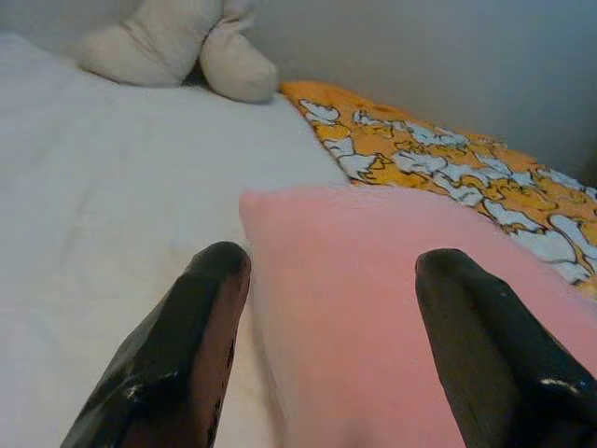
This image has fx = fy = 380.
Question: which of the surface at [298, 118] and the surface at [107, 338] does the camera see from farther away
Answer: the surface at [298, 118]

Question: Find the depth of the surface at [211, 184]. No need to be exact.
Answer: 0.55 m

Question: How far is it from the surface at [211, 184] over to the surface at [226, 287]? No need to be exact.
Answer: 0.49 m

Question: Find the distance between the surface at [487, 325] and the surface at [107, 338]. No need to be exact.
Answer: 0.30 m

Question: I'm checking: the surface at [270, 337] further than 0.42 m from the camera?
Answer: no

